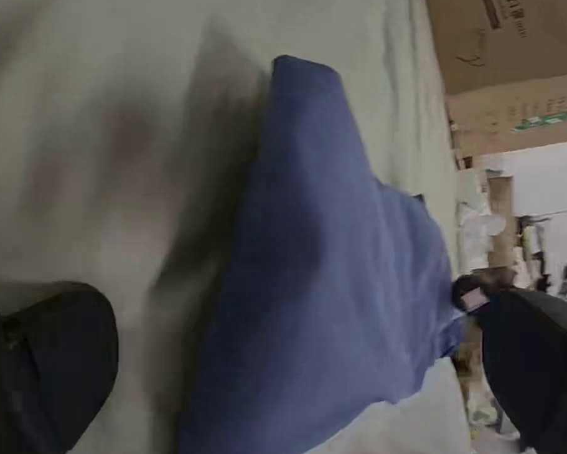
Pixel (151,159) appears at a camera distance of 0.115 metres.
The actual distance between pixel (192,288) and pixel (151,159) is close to 0.049 metres.
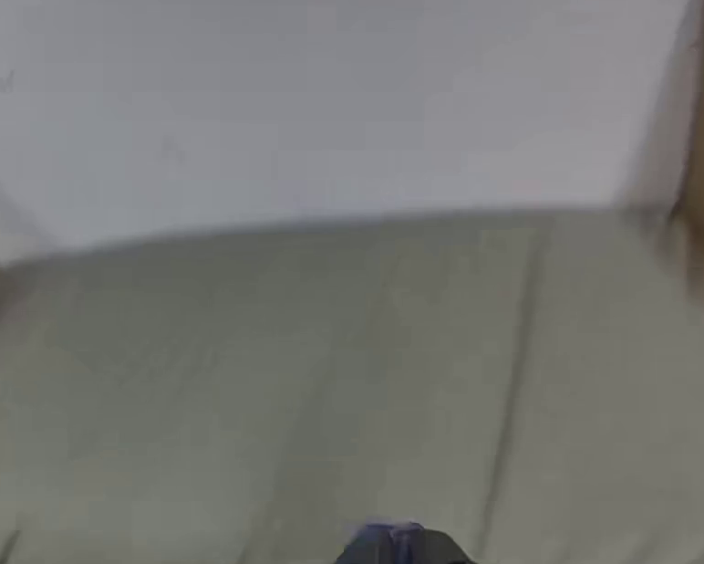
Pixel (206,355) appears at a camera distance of 0.687 metres.
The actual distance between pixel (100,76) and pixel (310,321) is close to 0.610 metres.
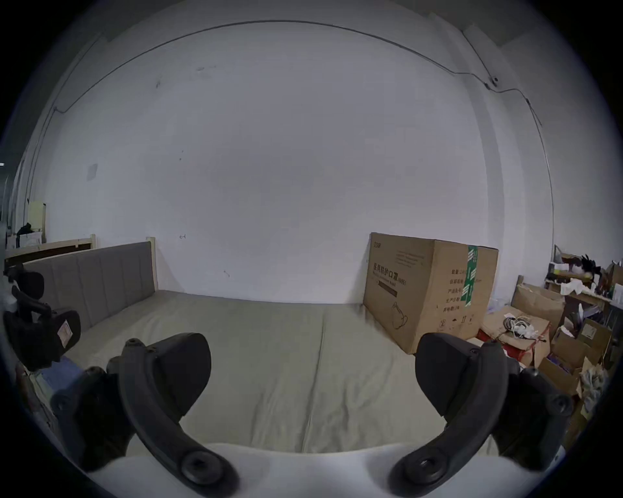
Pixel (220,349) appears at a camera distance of 0.598 metres.
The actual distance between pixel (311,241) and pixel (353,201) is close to 0.373 metres.
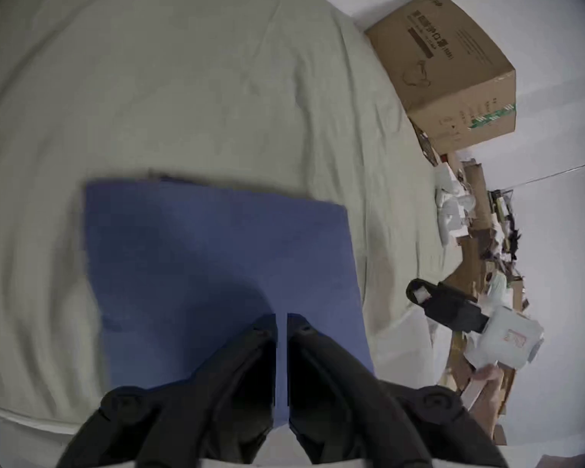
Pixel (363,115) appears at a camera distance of 0.362 metres.
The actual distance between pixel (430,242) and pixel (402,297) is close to 0.254 metres.
